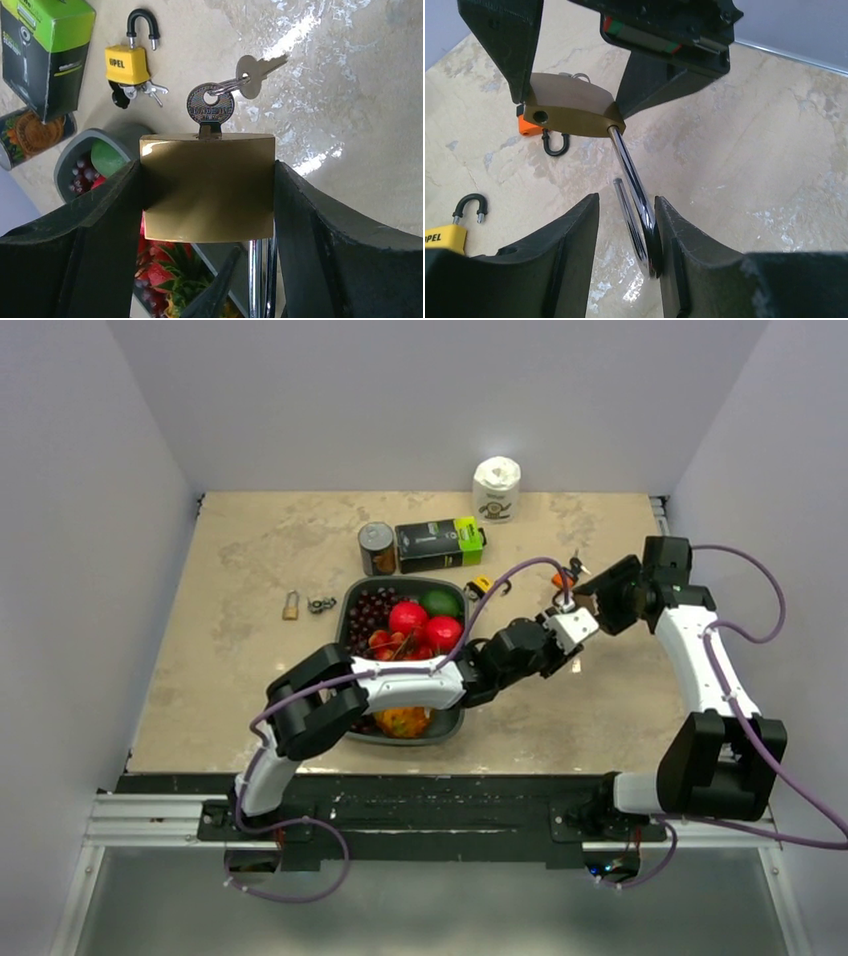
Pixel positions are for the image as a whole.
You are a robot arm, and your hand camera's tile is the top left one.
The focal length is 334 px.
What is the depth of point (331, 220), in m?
0.081
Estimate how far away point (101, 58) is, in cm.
40.7
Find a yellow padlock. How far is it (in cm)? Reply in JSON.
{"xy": [129, 61], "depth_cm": 34.2}
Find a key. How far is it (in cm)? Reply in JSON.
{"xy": [208, 106], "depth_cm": 14.6}
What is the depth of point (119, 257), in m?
0.099
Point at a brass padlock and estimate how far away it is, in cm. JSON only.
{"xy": [206, 189], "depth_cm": 13.4}
